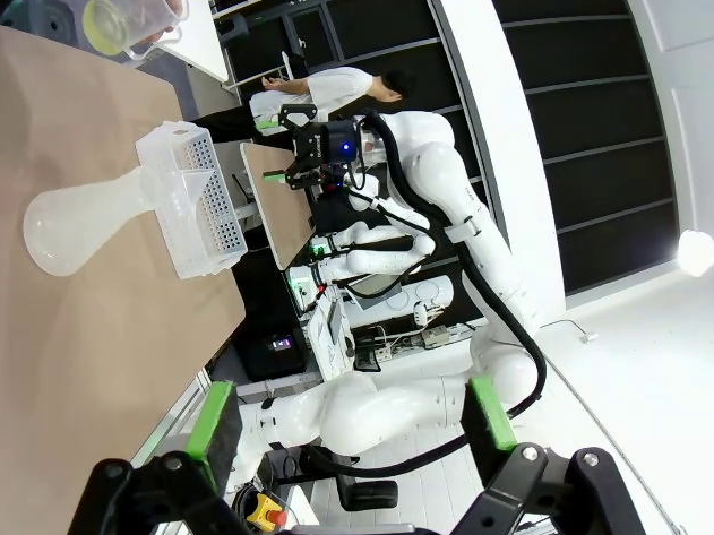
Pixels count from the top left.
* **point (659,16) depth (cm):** 327
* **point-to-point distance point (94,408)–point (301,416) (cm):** 47
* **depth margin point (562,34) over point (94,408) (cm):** 367
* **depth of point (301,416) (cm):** 79
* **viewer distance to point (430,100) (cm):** 468
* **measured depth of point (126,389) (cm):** 46
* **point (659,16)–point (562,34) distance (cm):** 137
